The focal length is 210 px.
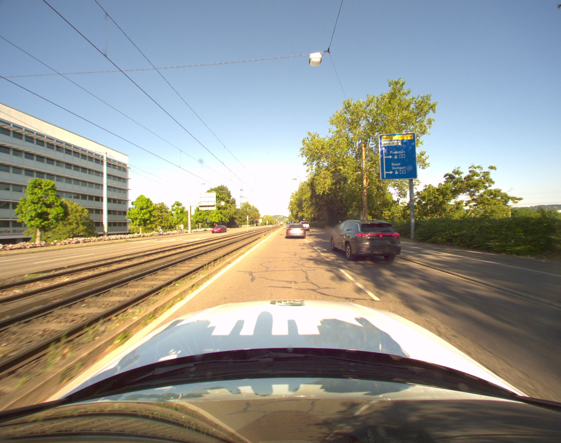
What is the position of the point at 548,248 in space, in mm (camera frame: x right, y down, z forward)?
(10172, 1078, 8095)

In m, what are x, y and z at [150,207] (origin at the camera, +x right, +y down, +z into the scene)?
(-21.70, -2.10, 34.11)

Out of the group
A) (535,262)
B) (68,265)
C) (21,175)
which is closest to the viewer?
(535,262)

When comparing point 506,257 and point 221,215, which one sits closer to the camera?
point 506,257

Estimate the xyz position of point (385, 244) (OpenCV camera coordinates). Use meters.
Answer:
(2.93, 0.70, 6.10)

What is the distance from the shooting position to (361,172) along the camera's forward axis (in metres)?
25.1

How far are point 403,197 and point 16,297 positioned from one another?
31532 millimetres

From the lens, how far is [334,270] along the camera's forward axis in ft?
22.3

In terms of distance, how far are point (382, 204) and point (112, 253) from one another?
32134 mm

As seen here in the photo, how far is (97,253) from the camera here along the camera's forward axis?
1459 centimetres

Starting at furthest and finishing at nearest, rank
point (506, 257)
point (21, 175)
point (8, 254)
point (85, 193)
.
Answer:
point (85, 193) → point (21, 175) → point (8, 254) → point (506, 257)

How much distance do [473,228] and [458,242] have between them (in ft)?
3.17

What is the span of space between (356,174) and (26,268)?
29282mm

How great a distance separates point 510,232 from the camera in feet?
28.7

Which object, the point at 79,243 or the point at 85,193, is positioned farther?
the point at 85,193

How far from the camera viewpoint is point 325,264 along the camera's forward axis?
25.2 ft

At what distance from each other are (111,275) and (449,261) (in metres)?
12.1

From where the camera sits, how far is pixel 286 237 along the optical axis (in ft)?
73.9

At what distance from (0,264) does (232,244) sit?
12.1 meters

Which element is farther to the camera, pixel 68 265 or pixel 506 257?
pixel 68 265

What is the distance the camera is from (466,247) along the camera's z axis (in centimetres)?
1069

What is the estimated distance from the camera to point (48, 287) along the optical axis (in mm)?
6106

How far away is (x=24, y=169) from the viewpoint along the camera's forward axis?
41753mm
